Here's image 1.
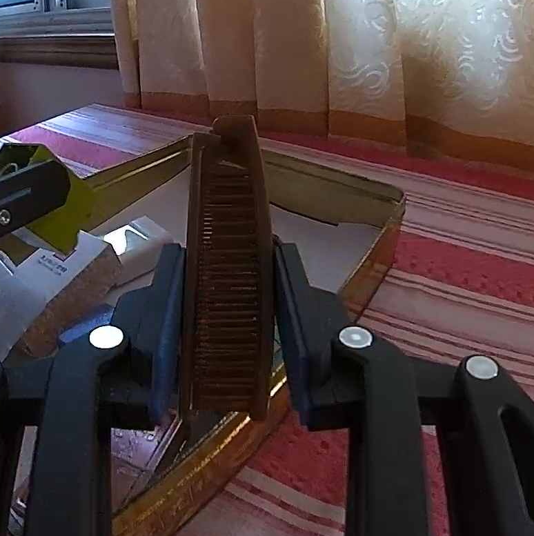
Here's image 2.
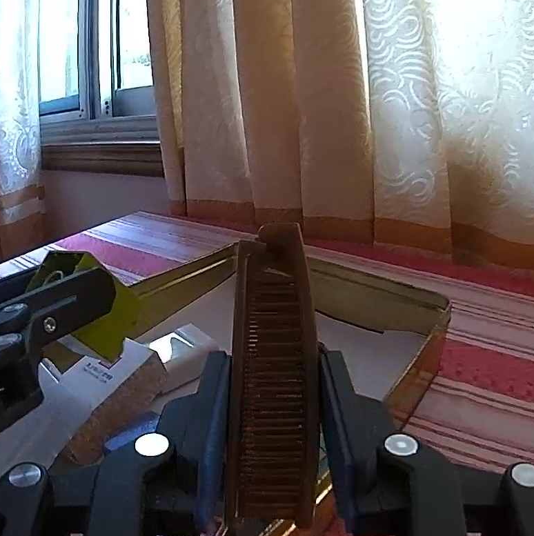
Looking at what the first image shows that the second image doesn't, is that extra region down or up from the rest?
Down
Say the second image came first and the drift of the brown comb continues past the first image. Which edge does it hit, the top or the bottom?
The top
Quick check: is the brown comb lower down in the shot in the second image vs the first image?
Yes
